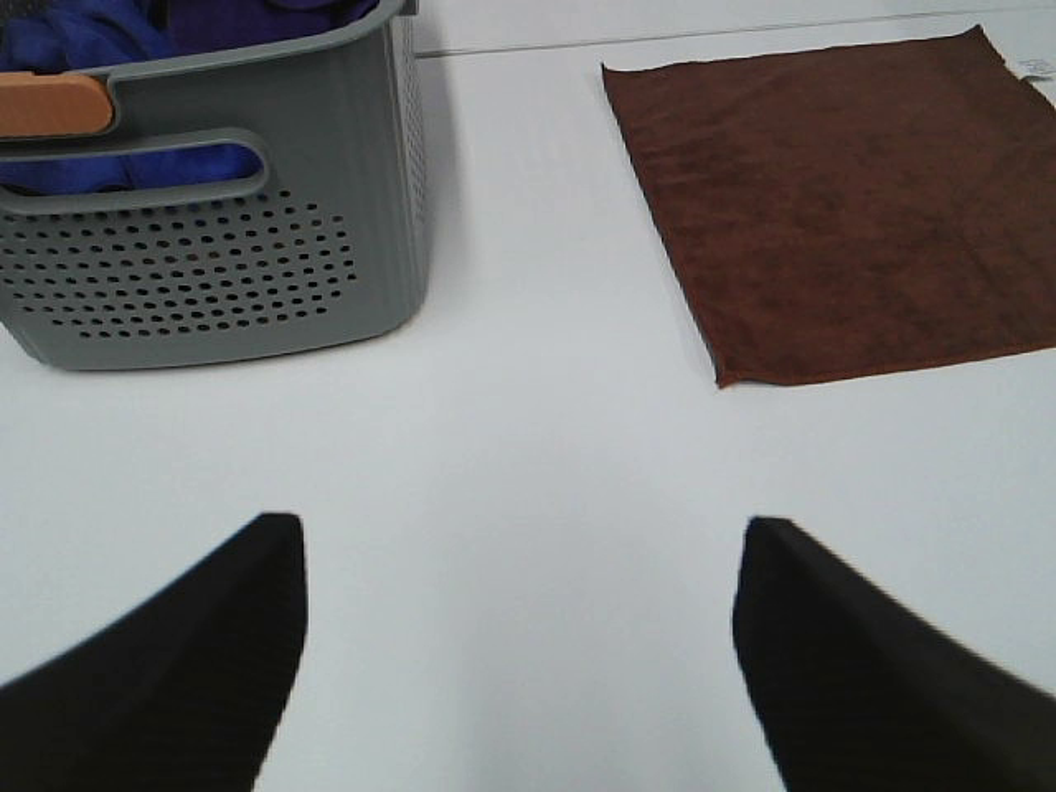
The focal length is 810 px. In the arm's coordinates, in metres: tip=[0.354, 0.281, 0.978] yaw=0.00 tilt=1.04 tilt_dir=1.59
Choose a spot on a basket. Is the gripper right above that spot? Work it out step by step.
Basket: at (215, 215)
Going straight down, the gripper lands: below the image
Offset right in the image ≈ -0.144 m
Offset up in the image ≈ 0.238 m
Image right, in the arm's axes = (cos(yaw), sin(yaw)) = (cos(0.00), sin(0.00)) = (1.000, 0.000)
Image up, in the arm's axes = (-sin(yaw), cos(yaw)) = (0.000, 1.000)
Move = offset right · image right + offset up · image up = -0.144 · (1.000, 0.000) + 0.238 · (0.000, 1.000) = (-0.144, 0.238) m
Goal = tip + move = (0.354, 0.281) + (-0.144, 0.238) = (0.210, 0.519) m
Distance to move = √((-0.144)² + 0.238²) = 0.278 m
Lined up (within 0.02 m)? 0.278 ≥ 0.02, so no
